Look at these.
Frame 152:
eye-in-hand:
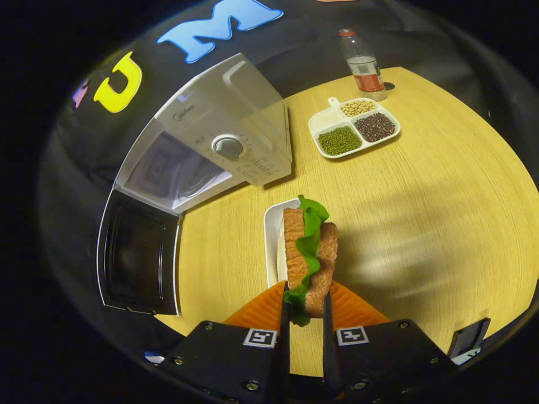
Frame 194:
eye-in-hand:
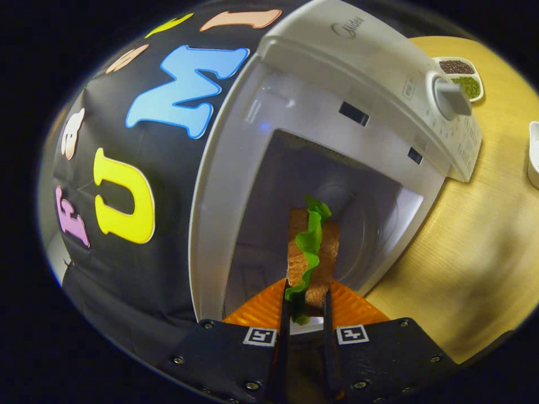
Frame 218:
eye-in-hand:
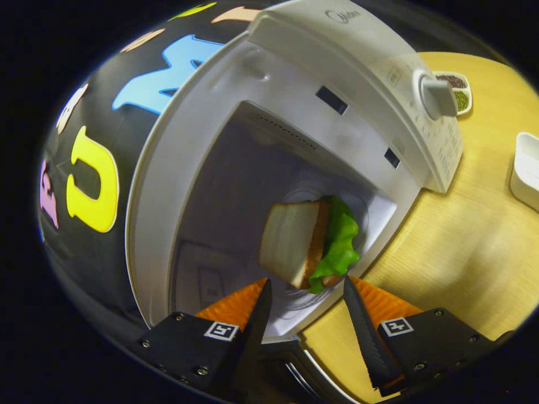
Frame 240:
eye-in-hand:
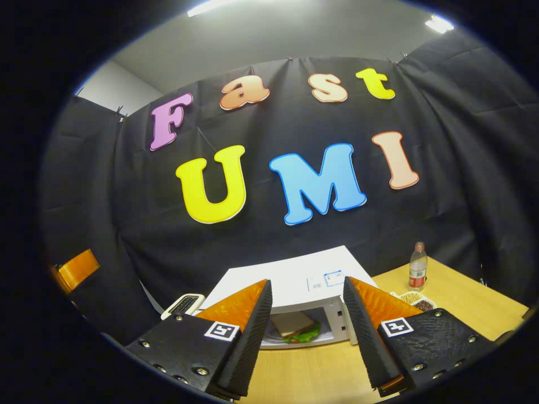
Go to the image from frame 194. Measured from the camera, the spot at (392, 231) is 17.6 centimetres away.
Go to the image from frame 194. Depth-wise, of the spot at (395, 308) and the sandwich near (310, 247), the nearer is the sandwich near (310, 247).
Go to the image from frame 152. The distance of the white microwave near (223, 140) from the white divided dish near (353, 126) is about 22.1 centimetres.
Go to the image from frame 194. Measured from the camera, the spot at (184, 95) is 35.3 centimetres away.
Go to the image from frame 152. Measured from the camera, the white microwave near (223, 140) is 21.9 centimetres away.
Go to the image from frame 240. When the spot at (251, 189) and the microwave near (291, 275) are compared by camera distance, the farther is the spot at (251, 189).
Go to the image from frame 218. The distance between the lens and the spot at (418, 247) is 14.3 centimetres.
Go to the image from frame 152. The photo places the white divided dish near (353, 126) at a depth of 26.6 centimetres.
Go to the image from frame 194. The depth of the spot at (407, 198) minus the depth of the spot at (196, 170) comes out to -27.0 centimetres.
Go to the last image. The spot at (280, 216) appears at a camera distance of 66.5 centimetres.
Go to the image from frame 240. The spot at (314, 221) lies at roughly 65.9 centimetres from the camera.
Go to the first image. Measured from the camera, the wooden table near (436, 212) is 15.1 centimetres away.
